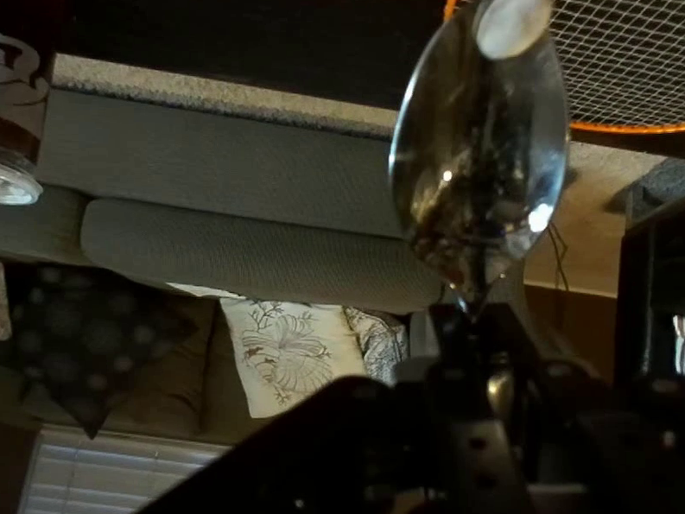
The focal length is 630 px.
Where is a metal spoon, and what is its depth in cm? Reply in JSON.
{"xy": [485, 144], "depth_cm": 15.0}
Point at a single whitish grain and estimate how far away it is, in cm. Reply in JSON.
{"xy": [516, 19], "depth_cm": 13.9}
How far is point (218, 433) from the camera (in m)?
1.968
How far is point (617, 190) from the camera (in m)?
1.584
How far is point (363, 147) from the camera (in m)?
1.434
